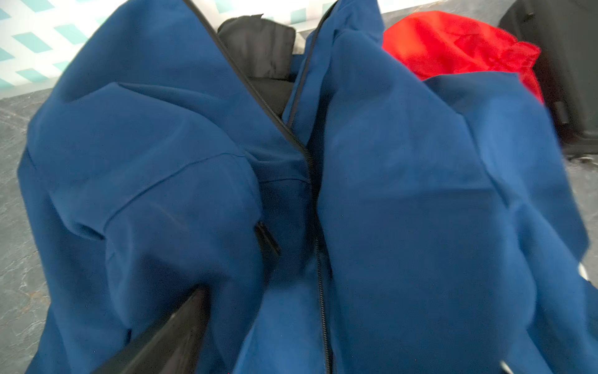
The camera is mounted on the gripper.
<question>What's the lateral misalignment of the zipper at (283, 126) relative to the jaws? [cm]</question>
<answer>left 1.7 cm</answer>
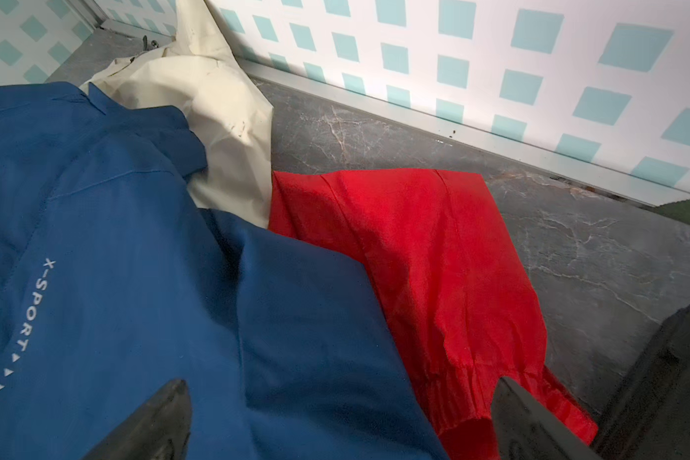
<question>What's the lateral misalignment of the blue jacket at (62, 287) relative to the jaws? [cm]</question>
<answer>left 18.3 cm</answer>
